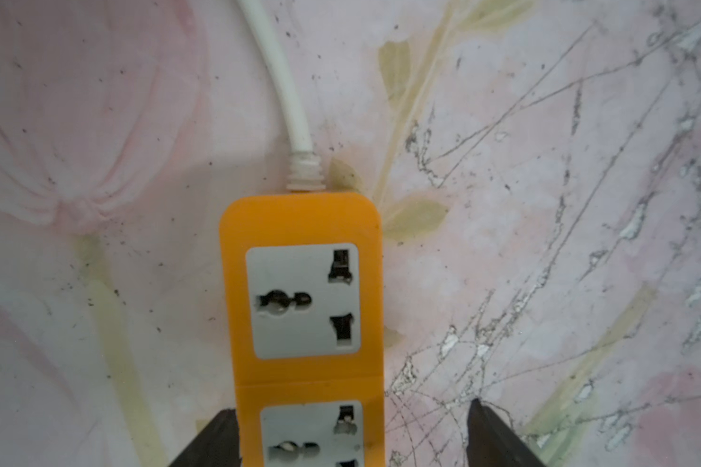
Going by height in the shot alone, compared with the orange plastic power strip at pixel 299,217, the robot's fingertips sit lower.
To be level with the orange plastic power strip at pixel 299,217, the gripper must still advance 2.2 cm.
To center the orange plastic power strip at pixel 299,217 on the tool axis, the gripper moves 1.6 cm left and 5.4 cm up.
